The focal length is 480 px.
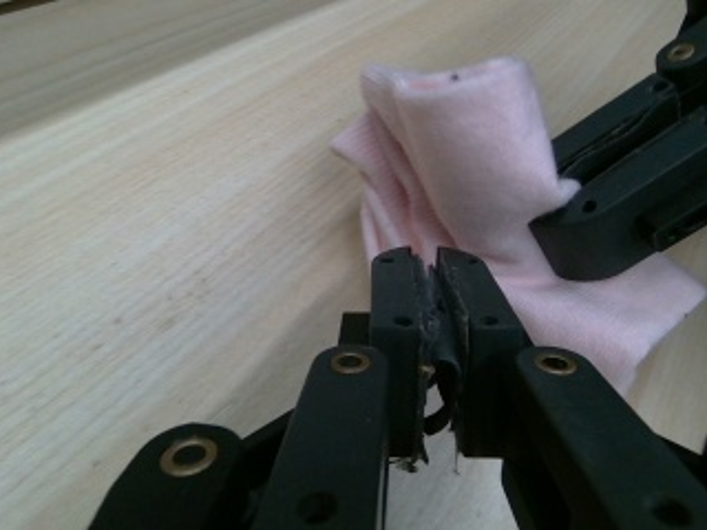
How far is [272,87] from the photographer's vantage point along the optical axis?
0.160m

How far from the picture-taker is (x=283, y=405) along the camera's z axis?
106mm

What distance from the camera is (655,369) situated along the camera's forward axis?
13.5 cm

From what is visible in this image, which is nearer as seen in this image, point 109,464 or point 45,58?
point 109,464

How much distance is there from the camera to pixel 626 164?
0.300 feet

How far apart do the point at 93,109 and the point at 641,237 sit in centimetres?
14.2

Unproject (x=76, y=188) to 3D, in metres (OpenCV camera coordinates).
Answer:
(-0.068, -0.019, 0.122)

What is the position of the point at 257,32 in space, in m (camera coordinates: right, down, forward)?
(-0.034, -0.084, 0.174)

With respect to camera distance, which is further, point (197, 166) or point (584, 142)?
point (197, 166)

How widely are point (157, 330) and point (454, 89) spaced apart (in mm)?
80

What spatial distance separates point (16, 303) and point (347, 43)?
0.461ft

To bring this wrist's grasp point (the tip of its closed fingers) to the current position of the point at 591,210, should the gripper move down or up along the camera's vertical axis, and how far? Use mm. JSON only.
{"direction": "up", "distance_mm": 18}

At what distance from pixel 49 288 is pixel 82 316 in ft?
0.033

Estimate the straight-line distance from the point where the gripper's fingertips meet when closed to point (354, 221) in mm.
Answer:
36

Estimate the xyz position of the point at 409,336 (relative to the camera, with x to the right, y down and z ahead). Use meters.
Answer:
(0.007, 0.009, 0.062)

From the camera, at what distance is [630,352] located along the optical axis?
0.303ft

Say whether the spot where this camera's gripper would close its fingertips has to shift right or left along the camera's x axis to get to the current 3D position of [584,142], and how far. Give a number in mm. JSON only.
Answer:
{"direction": "right", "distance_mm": 33}

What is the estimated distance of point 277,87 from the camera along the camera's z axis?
160 millimetres

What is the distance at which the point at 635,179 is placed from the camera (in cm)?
8.8

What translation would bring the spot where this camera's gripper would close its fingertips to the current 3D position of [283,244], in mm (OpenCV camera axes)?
(-35, -13, 15)

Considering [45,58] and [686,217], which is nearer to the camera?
[686,217]

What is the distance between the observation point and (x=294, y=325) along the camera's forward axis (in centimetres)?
11.6

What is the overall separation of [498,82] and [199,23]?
0.417ft

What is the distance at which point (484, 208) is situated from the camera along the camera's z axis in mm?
96

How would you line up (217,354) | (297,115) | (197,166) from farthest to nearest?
(297,115)
(197,166)
(217,354)

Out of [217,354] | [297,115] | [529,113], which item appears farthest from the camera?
[297,115]
